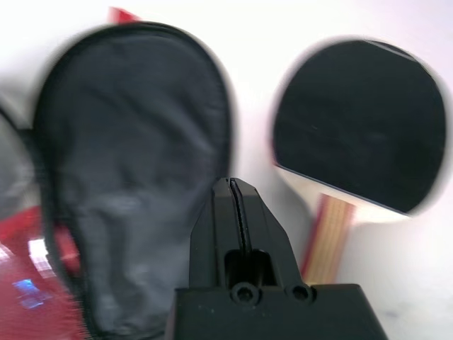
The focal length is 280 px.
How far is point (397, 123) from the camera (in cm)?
21.6
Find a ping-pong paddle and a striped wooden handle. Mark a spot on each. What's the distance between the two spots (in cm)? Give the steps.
Ping-pong paddle: at (373, 120), depth ≈ 21.8 cm
Striped wooden handle: at (321, 260), depth ≈ 20.7 cm
Difference across the image ≈ 11.6 cm
Depth difference = 21.8 - 20.7 = 1.1 cm
Distance = √(difference across the image² + depth difference²) = √(11.6² + 1.1²) = 11.7 cm
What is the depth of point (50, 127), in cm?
25.1
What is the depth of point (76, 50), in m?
0.262
